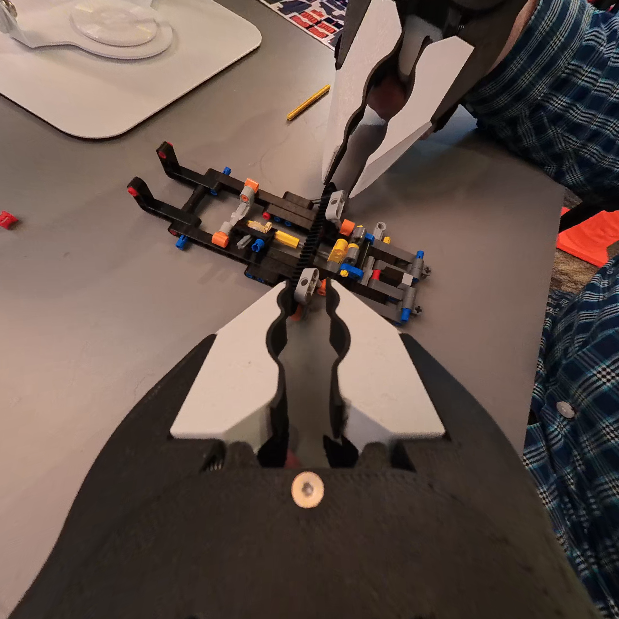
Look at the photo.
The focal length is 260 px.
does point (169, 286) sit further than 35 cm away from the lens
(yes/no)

No

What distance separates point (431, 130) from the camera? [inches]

Approximately 7.0 in.

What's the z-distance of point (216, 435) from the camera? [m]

That's 0.062 m.

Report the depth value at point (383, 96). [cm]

That's 20.1 cm.

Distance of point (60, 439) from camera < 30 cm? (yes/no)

Yes

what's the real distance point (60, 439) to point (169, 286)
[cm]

The distance is about 9.0 cm.

